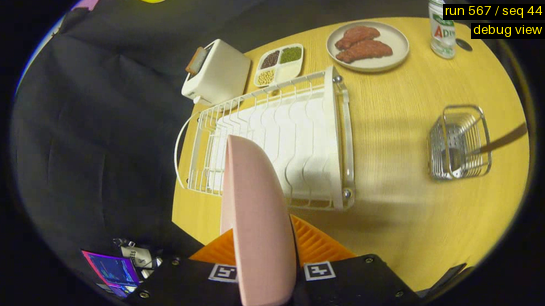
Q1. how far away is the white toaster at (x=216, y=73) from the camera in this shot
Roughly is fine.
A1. 44 cm.

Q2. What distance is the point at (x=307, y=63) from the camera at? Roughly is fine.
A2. 42 cm.

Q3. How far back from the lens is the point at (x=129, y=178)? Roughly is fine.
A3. 73 cm.

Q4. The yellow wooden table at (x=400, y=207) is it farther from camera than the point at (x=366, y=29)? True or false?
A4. False.

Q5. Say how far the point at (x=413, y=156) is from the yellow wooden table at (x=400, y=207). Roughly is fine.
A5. 10 cm.

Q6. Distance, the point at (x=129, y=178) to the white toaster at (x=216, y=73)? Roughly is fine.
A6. 79 cm.

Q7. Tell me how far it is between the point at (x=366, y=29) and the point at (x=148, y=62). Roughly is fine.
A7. 99 cm.

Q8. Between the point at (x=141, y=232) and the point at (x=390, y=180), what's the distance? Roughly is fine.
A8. 119 cm.

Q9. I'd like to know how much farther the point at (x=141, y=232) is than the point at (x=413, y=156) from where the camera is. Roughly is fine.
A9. 51 cm.

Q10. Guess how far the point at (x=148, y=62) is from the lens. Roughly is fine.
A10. 67 cm.

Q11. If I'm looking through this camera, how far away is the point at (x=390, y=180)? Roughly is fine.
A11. 25 cm.

